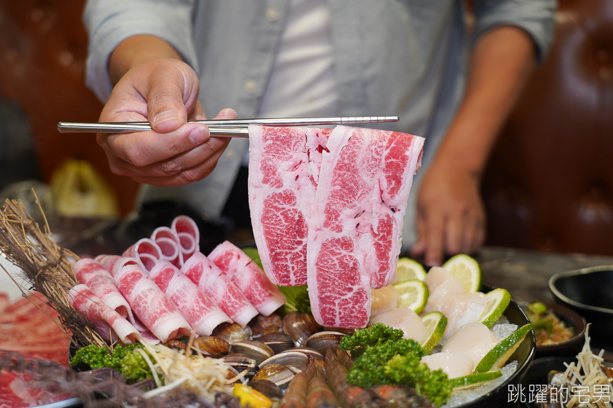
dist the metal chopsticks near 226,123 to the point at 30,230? 15.7 centimetres
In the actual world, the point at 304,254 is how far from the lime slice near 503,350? 14.5 centimetres
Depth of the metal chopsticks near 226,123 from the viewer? 46.5 centimetres
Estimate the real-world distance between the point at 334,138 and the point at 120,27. 27.4 centimetres
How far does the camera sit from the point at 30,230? 47.5 centimetres
